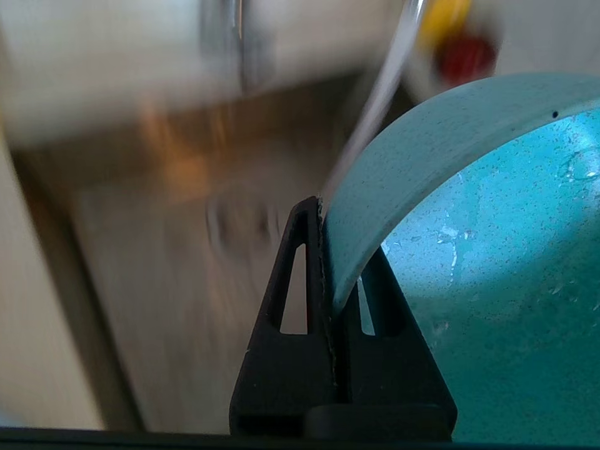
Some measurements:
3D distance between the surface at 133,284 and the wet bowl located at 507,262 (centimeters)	50.9
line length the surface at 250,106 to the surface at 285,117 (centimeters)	9.0
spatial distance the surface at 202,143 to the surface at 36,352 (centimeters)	35.8
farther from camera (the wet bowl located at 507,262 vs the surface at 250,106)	surface at 250,106
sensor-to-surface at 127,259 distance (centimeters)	56.1
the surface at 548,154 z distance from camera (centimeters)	12.9
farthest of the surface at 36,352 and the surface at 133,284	surface at 133,284
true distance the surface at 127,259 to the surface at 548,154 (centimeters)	54.1
